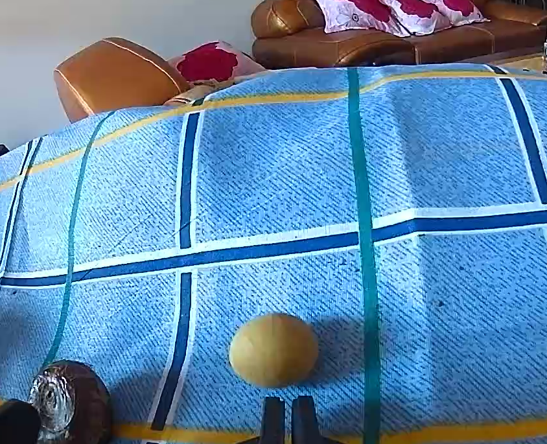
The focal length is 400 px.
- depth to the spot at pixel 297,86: 7.8 in
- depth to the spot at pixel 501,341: 4.4 in
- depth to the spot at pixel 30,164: 9.8 in
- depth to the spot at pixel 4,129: 76.9 in
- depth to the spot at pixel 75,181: 8.6 in
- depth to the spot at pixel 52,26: 72.6 in
